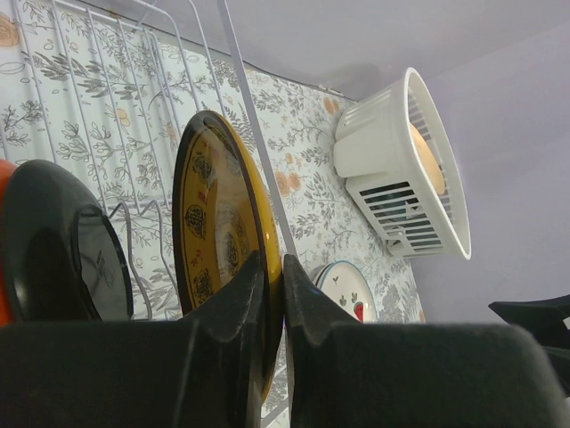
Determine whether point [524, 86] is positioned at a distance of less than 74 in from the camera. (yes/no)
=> Yes.
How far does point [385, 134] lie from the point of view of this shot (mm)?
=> 593 mm.
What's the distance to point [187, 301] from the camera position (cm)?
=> 23.1 cm.
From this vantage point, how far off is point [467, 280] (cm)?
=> 90.1 cm.
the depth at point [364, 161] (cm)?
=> 62.7 cm.
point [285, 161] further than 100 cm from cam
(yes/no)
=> No.
